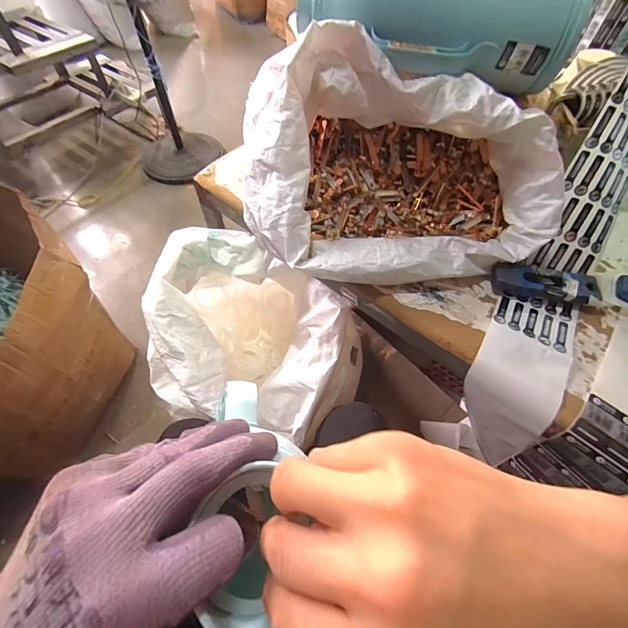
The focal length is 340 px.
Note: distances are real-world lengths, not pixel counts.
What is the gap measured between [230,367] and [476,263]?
45.6 centimetres

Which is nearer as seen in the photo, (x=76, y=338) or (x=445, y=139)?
(x=445, y=139)

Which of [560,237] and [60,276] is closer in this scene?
[560,237]

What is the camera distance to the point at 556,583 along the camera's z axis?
0.349 ft

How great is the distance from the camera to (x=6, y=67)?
50.03 inches

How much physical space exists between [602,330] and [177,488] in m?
0.528

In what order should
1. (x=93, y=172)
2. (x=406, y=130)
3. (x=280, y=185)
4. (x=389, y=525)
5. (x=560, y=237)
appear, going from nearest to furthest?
(x=389, y=525)
(x=280, y=185)
(x=560, y=237)
(x=406, y=130)
(x=93, y=172)

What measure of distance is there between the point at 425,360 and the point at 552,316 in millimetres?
648

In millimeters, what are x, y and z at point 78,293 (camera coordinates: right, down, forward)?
(-528, -45, 758)

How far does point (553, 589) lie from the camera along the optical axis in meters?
0.105

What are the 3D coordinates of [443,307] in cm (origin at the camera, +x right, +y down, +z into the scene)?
(17.3, -0.8, 45.3)

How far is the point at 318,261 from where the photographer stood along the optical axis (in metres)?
0.425

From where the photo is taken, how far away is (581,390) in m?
0.391

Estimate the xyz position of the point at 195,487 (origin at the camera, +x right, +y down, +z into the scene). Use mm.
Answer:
(-50, 73, 142)

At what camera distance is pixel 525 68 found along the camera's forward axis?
1.469ft

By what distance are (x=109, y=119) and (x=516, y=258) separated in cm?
199.6

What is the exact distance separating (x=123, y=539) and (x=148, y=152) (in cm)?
204.7

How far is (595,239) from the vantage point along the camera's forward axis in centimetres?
46.3

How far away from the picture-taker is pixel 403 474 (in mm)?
112

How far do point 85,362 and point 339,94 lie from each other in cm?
79.0

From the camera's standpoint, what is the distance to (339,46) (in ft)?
1.387

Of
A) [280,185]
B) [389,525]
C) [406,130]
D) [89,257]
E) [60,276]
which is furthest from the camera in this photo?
[89,257]

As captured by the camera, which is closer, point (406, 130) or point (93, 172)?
point (406, 130)
